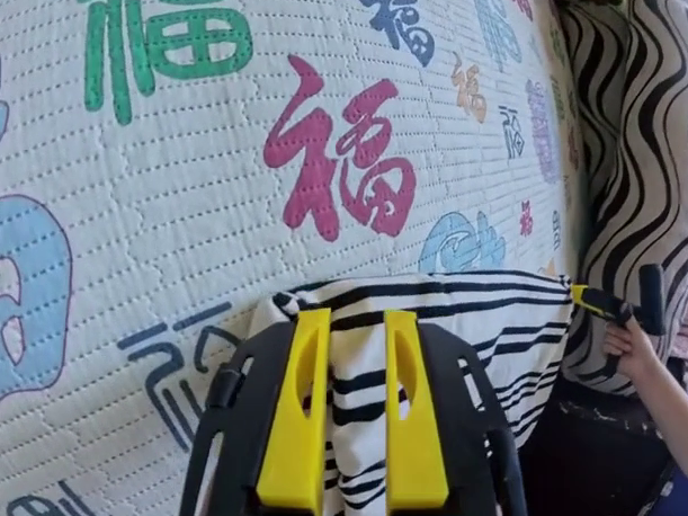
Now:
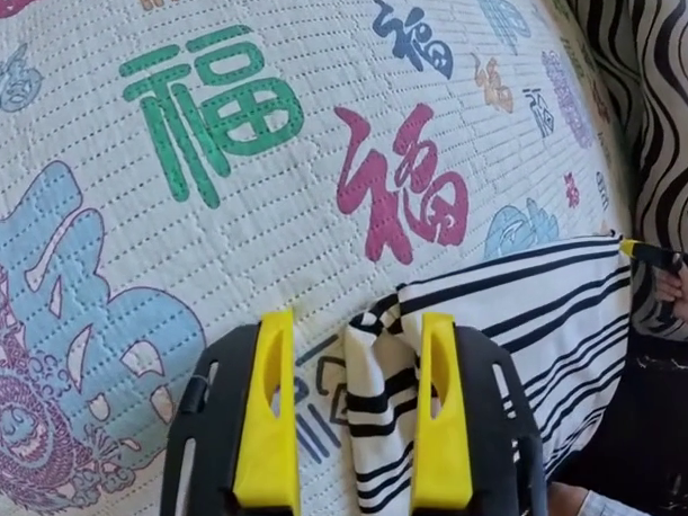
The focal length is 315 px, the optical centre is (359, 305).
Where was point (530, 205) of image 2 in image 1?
[481, 219]
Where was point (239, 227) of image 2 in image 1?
[144, 151]
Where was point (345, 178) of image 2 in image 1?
[279, 129]
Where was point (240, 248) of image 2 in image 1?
[138, 175]
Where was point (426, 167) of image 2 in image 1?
[375, 144]
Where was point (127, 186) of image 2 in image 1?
[44, 85]
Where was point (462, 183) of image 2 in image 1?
[411, 173]
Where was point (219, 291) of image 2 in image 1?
[101, 218]
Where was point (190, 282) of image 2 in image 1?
[73, 201]
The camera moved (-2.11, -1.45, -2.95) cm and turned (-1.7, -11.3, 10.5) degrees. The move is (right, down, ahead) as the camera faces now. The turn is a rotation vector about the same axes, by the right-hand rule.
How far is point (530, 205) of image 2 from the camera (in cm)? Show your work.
In image 1: (481, 219)
Lens distortion: too large to triangulate
Estimated depth ≈ 28.6 cm
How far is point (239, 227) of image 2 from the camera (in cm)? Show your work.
In image 1: (144, 151)
Lens distortion: too large to triangulate
Estimated depth ≈ 15.8 cm
